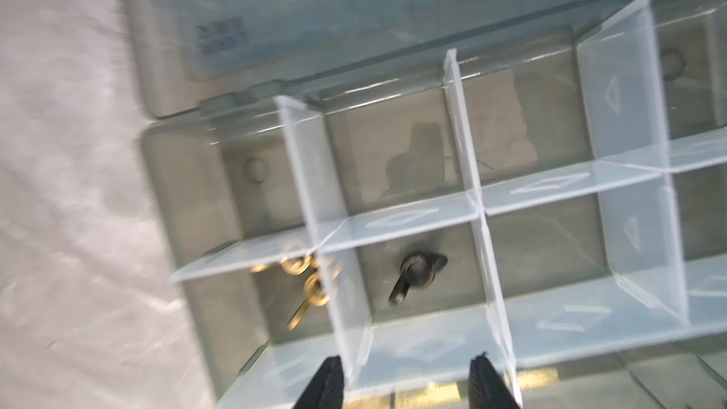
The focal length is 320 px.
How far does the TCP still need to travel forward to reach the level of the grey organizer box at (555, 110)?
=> 11.9 centimeters
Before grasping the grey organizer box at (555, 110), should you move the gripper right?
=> yes
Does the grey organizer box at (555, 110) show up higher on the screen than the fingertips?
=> yes
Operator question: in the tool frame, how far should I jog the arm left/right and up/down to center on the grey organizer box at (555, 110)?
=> right by 8.1 centimeters and up by 4.5 centimeters
